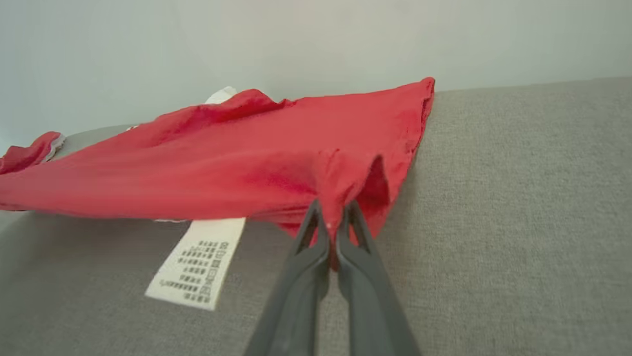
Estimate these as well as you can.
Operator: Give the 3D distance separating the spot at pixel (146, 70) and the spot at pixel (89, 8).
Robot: 0.134 m
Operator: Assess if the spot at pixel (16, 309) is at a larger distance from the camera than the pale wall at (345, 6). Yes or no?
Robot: no
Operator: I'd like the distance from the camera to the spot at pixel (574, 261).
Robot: 0.147 m
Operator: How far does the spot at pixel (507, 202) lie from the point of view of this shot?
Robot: 0.188 m
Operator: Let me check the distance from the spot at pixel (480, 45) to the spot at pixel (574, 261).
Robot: 0.375 m
